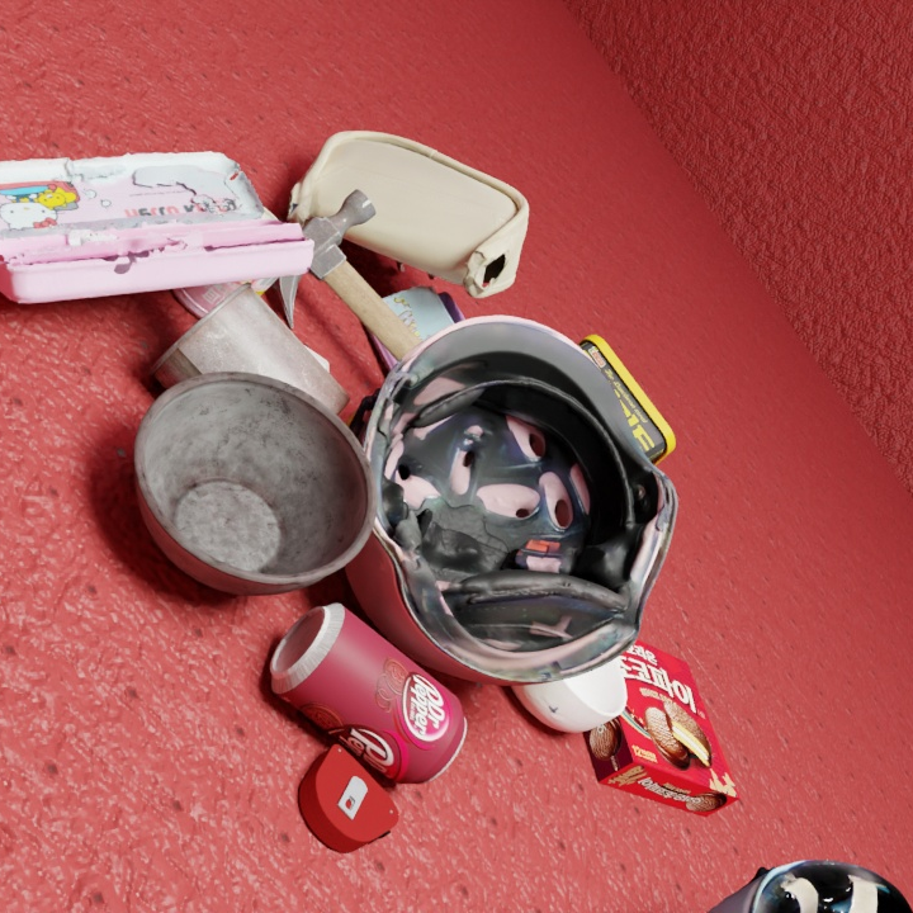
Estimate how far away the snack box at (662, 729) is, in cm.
96.9
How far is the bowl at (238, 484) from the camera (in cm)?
69.0
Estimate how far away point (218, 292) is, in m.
0.832
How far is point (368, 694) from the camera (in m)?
0.659
